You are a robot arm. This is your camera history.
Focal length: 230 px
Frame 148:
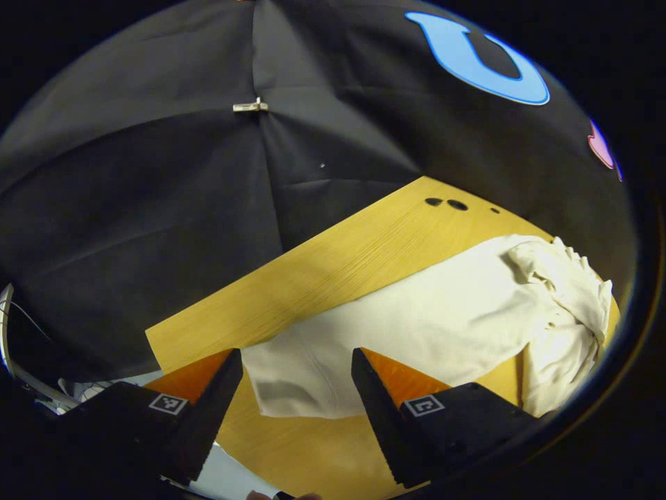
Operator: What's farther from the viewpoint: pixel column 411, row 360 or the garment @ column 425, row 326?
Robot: garment @ column 425, row 326
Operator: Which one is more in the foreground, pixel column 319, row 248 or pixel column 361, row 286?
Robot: pixel column 361, row 286
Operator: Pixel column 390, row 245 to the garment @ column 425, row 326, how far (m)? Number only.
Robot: 0.157
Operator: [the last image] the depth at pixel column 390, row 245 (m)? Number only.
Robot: 0.336
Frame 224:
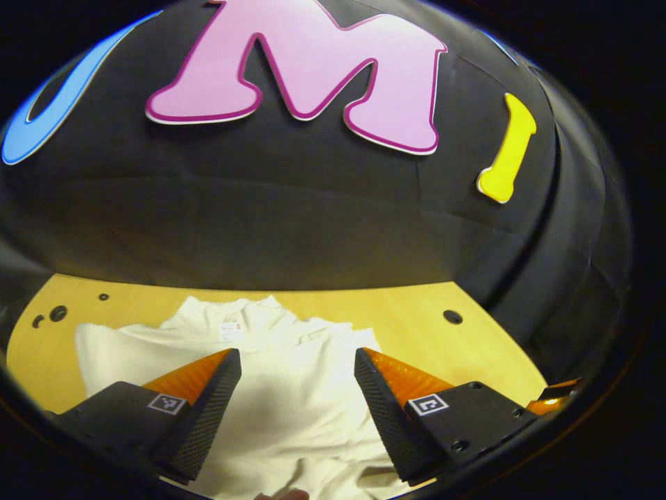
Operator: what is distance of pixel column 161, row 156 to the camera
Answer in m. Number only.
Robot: 0.165
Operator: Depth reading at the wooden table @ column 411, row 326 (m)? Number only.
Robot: 0.395
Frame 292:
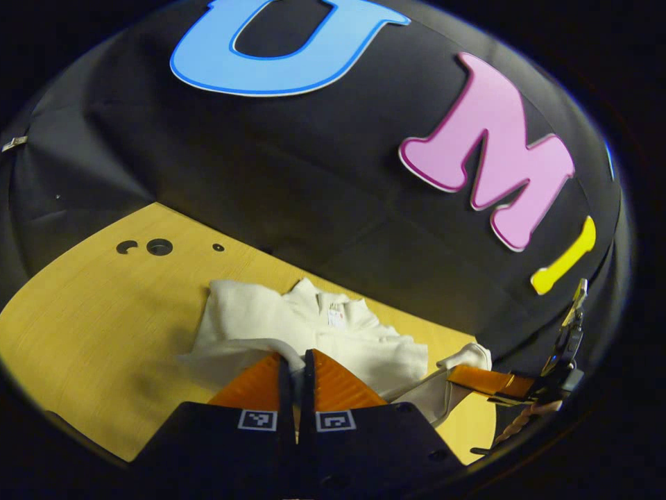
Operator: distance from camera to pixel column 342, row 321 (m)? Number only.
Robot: 0.394
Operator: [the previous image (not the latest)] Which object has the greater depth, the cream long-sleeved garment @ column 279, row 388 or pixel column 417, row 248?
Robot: pixel column 417, row 248
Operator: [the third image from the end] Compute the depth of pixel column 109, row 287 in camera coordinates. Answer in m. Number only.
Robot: 0.384
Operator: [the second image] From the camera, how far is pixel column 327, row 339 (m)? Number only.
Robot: 0.319
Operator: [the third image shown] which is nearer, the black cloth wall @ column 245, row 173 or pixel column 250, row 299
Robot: pixel column 250, row 299
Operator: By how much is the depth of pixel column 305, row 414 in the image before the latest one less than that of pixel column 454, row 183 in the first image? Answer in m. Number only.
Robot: 0.372
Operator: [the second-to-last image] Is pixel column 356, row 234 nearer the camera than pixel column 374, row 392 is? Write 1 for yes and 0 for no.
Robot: 0
